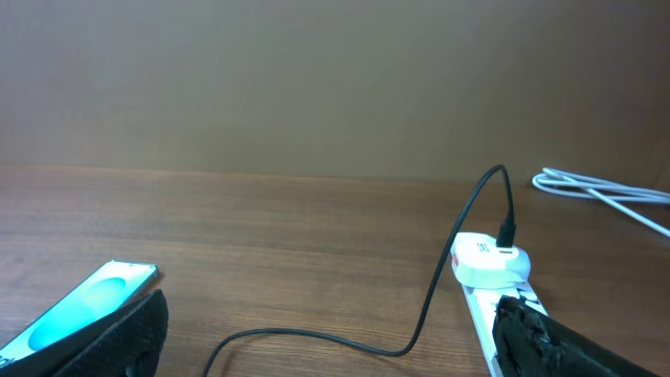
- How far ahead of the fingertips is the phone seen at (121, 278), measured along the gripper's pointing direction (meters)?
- 0.220 meters forward.
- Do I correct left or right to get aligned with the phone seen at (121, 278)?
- That's left.
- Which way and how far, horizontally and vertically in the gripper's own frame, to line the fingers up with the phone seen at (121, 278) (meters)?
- Shift 0.230 meters left and 0.171 meters down.
